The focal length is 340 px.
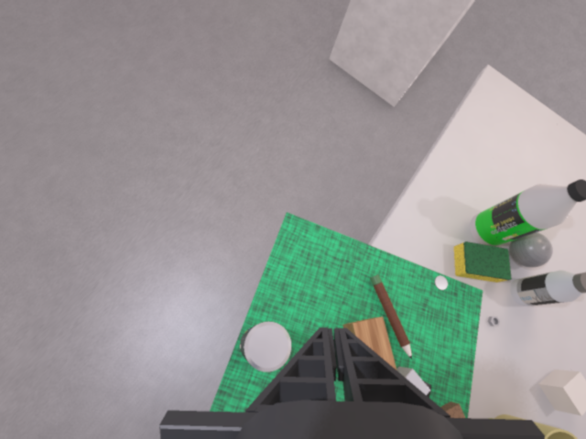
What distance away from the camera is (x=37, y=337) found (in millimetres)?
1037

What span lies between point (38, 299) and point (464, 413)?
1189 millimetres

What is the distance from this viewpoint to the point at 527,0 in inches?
82.02

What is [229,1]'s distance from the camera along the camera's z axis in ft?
5.304

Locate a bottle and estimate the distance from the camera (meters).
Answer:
[528, 212], 0.513 meters

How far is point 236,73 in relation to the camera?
4.880ft

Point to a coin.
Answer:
(440, 283)

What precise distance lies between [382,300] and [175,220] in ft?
2.936

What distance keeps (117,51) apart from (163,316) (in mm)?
1092

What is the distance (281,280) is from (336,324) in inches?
4.37

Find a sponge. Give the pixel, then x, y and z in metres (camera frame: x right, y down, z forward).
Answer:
(482, 262), at (0.329, 0.075, 0.578)

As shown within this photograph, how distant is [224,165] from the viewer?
1.334 meters

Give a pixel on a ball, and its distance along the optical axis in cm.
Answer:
(531,251), 57.9 cm

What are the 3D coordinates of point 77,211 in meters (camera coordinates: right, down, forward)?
(-0.734, -0.025, 1.177)

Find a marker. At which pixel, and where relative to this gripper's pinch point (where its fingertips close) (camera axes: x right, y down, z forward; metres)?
(391, 314), offset (0.141, 0.102, 0.390)

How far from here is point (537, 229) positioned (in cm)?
52.5

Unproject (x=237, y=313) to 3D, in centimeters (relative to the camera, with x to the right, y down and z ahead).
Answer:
(-18.8, 32.2, 116.1)

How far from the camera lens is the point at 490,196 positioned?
672 mm

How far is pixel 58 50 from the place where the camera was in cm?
136.5

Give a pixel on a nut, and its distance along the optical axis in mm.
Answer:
(495, 321), 581 mm
